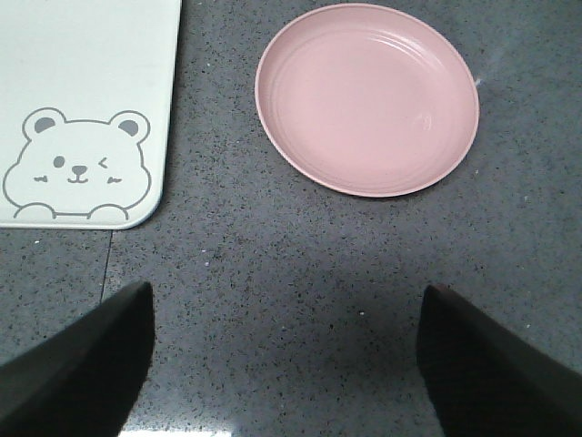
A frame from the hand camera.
Prompt: Where along the depth axis is the point at (328, 15), counting from the camera? Round it. Tell me briefly.
Response: I'd estimate 17 inches.

Prompt: How far away from the viewer does the point at (224, 334) sit? Round it. Tell me briefly.
Response: 14 inches or so.

Prompt: Find the distance between the point at (562, 277) and the camera. Round it. Tell me briefly.
Response: The point at (562, 277) sits about 15 inches away.

Prompt: Checking: how far is the point at (345, 371) from my camera right now? Round it. Tell me briefly.
Response: Maybe 13 inches.

Prompt: Along the viewing direction, how far away is the point at (190, 229)? Round it. Tell me briefly.
Response: It's about 15 inches away.

Prompt: Estimate, in the real 3D scene, the distance from the point at (328, 15) to the point at (190, 229). Round it. Tell me briefly.
Response: I get 10 inches.

Prompt: How far is it from the point at (224, 334) over to the point at (562, 277)? Round it. Tell me briefly.
Response: That's roughly 11 inches.

